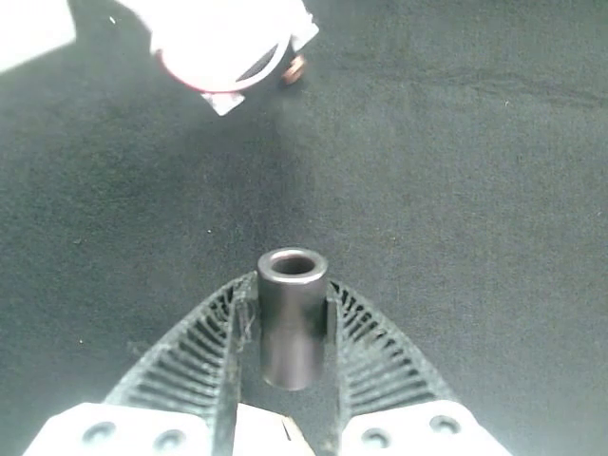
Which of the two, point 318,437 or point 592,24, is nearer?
point 318,437

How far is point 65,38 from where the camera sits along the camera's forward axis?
244 mm

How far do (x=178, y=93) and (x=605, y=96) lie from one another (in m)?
0.278

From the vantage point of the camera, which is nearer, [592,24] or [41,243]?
[41,243]

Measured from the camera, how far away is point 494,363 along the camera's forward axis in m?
0.252

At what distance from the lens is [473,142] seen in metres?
0.270

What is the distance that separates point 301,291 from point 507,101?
226mm

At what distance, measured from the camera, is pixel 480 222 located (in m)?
0.263

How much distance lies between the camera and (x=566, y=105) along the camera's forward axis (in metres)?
0.283

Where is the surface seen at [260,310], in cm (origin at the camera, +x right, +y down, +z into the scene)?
(-1.1, 2.7, 12.9)

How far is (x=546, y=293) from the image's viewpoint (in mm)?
262

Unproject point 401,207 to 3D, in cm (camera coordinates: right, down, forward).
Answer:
(6.1, -0.8, 25.7)

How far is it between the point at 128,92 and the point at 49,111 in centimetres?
4.3

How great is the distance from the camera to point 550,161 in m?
0.275

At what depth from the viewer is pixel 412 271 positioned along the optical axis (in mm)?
253

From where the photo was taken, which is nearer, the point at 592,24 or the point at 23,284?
the point at 23,284

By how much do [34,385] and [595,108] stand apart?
0.371 m

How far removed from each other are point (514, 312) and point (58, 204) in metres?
0.265

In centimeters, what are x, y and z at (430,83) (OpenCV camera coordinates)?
(8.3, -8.7, 27.1)

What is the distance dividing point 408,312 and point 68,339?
0.601ft

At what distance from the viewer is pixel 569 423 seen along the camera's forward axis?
0.829ft
